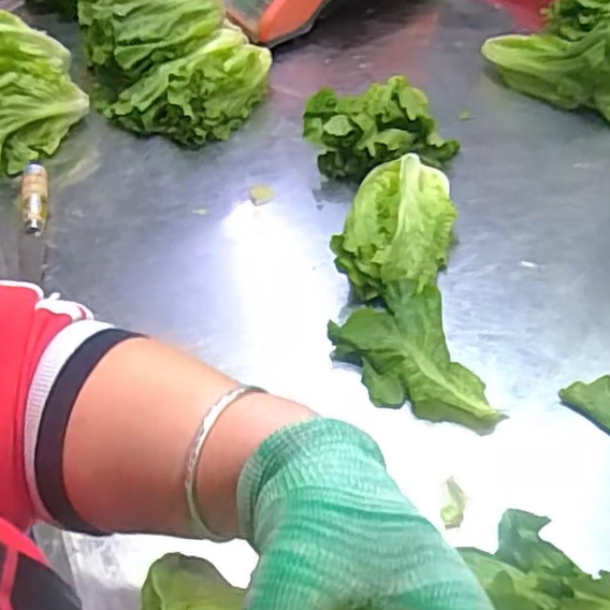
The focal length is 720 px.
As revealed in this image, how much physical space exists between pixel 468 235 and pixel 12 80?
1.748 ft

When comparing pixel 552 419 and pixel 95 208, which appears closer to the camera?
pixel 552 419

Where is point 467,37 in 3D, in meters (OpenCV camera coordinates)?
(0.220, -0.362, 0.972)

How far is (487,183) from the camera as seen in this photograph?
77.3 centimetres

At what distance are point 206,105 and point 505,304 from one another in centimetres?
39.9

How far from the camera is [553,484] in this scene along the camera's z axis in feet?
1.76

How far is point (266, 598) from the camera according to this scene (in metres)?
0.19

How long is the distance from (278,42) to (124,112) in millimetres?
258

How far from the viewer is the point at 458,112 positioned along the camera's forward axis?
842mm

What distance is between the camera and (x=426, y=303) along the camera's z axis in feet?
2.03

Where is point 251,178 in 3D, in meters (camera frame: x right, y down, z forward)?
(-0.058, -0.136, 0.778)

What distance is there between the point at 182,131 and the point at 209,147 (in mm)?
36

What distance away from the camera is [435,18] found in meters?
1.01

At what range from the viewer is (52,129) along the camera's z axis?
0.81 meters

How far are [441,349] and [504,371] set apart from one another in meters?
0.05

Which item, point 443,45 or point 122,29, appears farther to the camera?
point 443,45

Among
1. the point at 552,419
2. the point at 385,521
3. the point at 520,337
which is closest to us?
the point at 385,521

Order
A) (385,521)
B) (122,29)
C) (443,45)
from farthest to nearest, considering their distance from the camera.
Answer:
(443,45) → (122,29) → (385,521)

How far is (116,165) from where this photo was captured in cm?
81.2

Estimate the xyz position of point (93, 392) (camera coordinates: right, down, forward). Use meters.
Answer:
(-0.089, 0.037, 0.304)

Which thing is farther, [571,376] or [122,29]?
[122,29]

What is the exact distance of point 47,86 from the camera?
811mm

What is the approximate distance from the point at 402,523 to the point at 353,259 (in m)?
0.42
